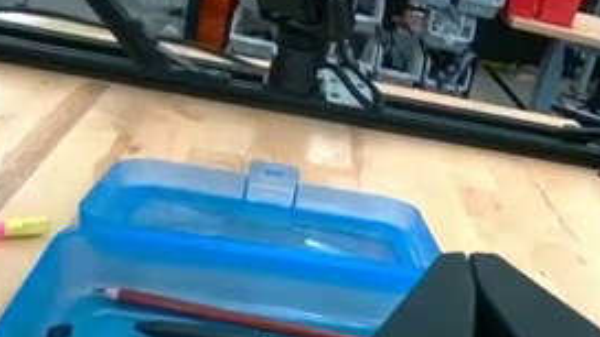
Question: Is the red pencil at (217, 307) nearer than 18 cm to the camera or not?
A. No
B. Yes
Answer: A.

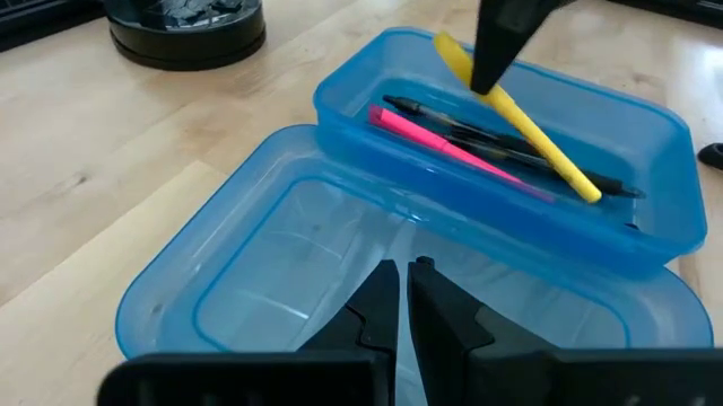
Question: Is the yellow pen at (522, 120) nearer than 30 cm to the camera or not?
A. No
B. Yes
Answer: B.

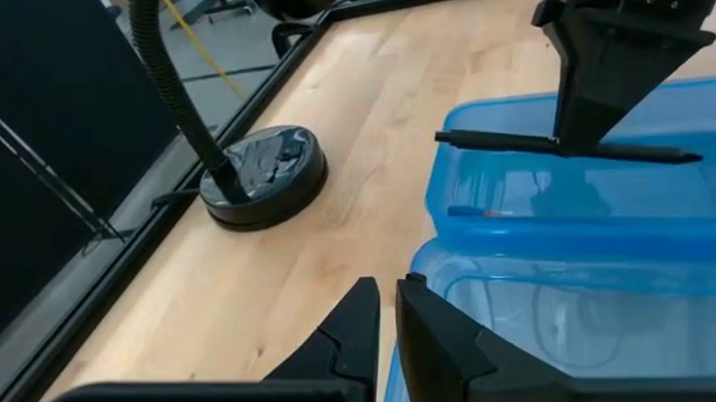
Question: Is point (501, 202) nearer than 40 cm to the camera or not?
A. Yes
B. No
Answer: A.

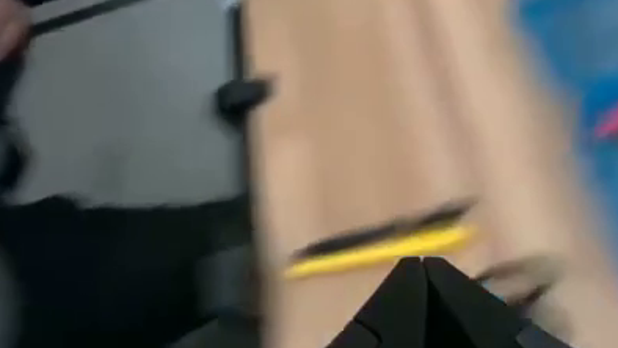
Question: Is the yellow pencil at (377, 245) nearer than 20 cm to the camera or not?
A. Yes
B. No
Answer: B.

